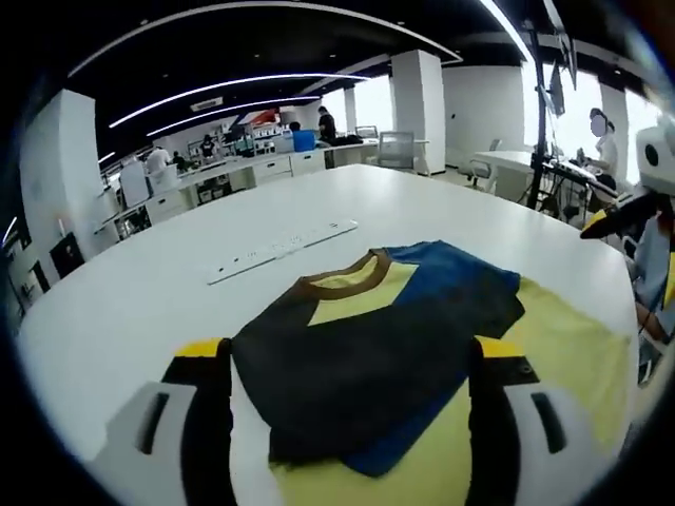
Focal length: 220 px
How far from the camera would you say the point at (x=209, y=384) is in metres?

0.062 metres

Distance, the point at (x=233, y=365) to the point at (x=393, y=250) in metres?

0.274 metres

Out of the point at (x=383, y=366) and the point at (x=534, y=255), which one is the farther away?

The point at (x=534, y=255)

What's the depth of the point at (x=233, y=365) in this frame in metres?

0.181 metres

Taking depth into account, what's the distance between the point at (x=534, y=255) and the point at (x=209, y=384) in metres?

0.443 metres

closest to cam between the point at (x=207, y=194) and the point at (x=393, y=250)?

The point at (x=393, y=250)

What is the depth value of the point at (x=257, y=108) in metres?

5.362 metres

